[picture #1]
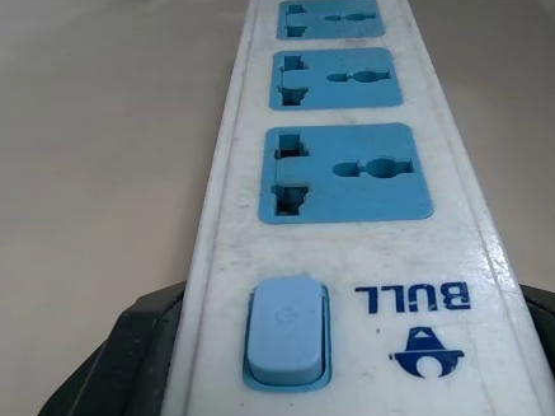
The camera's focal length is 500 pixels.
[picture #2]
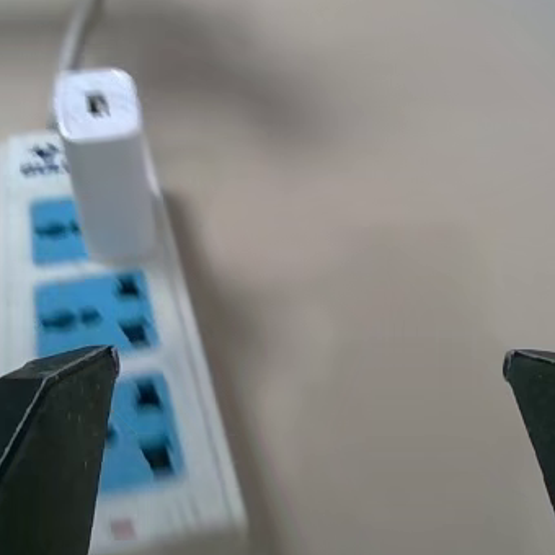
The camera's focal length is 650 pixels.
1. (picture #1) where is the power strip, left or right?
right
